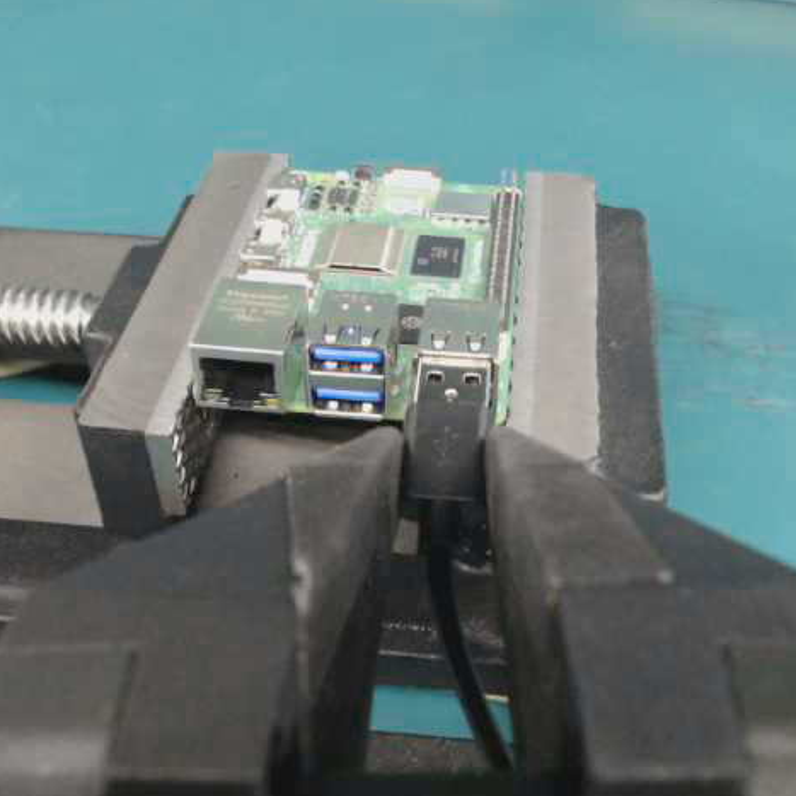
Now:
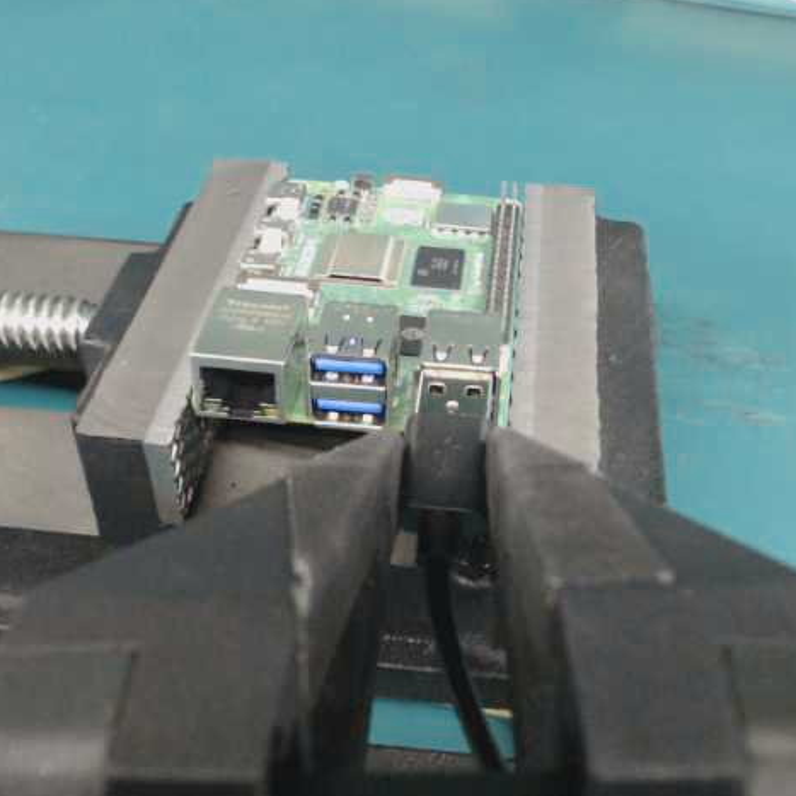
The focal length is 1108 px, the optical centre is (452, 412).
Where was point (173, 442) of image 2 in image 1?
[174, 432]
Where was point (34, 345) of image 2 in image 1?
[38, 339]
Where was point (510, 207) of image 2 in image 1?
[510, 194]
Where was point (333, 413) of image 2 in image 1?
[332, 402]
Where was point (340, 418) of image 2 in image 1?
[339, 407]
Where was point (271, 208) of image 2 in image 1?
[272, 200]
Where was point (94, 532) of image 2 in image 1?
[97, 523]
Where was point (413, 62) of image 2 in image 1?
[413, 53]
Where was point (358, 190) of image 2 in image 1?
[358, 180]
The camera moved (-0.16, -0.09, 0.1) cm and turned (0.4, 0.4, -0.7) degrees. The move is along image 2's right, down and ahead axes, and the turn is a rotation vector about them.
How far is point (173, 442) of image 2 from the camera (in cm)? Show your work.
Match in image 1: (174, 432)
Lens distortion: small
Without the rotation = (174, 432) rotated by (-0.4, -0.4, 0.7) degrees = (165, 436)
Parallax in x = 165 - 173 = -8 px, too small to triangulate
Estimated depth ≈ 19.4 cm
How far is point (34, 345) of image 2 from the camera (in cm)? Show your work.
Match in image 1: (38, 339)
Lens distortion: small
Without the rotation = (38, 339) rotated by (-0.4, -0.4, 0.7) degrees = (30, 341)
Parallax in x = 30 - 34 = -4 px, too small to triangulate
Estimated depth ≈ 24.1 cm
